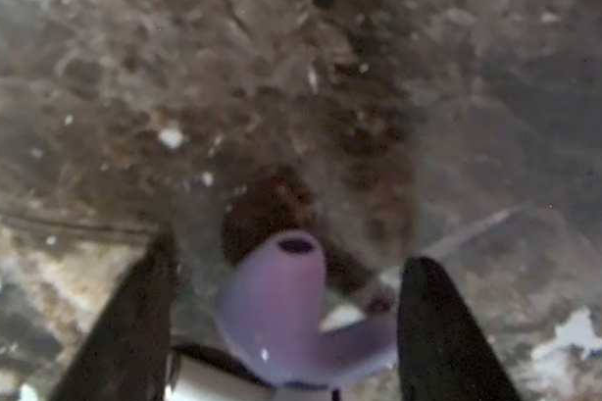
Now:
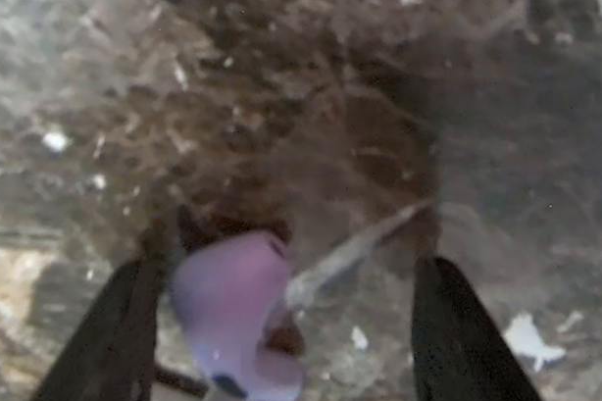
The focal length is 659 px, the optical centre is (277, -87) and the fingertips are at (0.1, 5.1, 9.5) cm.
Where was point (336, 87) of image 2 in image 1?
[462, 97]
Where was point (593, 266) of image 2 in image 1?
out of view
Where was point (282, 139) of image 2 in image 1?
[399, 144]
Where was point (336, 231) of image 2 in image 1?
[430, 232]
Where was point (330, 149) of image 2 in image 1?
[442, 155]
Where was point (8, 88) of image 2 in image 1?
[132, 84]
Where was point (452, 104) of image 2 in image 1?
[566, 117]
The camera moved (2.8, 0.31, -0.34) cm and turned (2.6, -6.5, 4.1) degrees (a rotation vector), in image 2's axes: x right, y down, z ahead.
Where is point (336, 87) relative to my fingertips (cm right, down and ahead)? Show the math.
Match in image 1: (462, 97)
Lens distortion: small
Without the rotation = (462, 97) rotated by (-2.6, 6.5, -4.1) degrees = (564, 121)
Shift in x = 564 - 336 = 228 px
Pixels from centre = 564 - 277 = 287 px
Depth = (focal length × move right - pixels from centre × move ahead) / shift = (659 × 2.8 - 287 × (-0.34)) / 228 = (1845.2 - (-97.58)) / 228 = 1942.78 / 228 = 8.5 cm
Right of the camera ≈ 0.8 cm
Down from the camera ≈ 2.1 cm
From the fingertips = (right, down, depth) - fingertips = (0.8, 2.1, 8.5) - (0.1, 5.1, 9.5) = (0.7, -3.0, -1.0) cm
If I closed now, would that point be between the fingertips? no
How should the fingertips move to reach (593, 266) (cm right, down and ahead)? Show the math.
Match in image 1: out of view, so can't triangulate
Depth ≈ 9.8 cm
Right of the camera ≈ 4.7 cm
Down from the camera ≈ 4.9 cm
From the fingertips = (right, down, depth) - fingertips = (4.7, 4.9, 9.8) - (0.1, 5.1, 9.5) = (4.6, -0.2, 0.3) cm
If I closed now, would that point be between the fingertips? maybe
